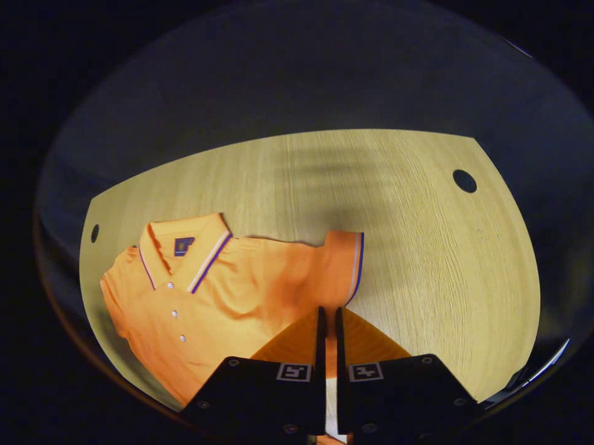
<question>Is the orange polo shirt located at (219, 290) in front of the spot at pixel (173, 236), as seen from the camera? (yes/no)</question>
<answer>yes</answer>
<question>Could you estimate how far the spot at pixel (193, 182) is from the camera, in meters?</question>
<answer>The spot at pixel (193, 182) has a depth from the camera of 0.313 m.</answer>
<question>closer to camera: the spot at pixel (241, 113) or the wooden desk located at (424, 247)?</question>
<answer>When the spot at pixel (241, 113) and the wooden desk located at (424, 247) are compared by distance to the camera, the closer is the wooden desk located at (424, 247).</answer>
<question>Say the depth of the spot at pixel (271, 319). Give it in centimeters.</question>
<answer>Seen from the camera, the spot at pixel (271, 319) lies at a depth of 19.9 cm.</answer>
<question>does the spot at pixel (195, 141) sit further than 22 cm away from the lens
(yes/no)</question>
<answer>yes</answer>
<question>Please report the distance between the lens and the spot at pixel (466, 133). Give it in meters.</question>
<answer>In camera coordinates, the spot at pixel (466, 133) has a depth of 0.264 m.</answer>
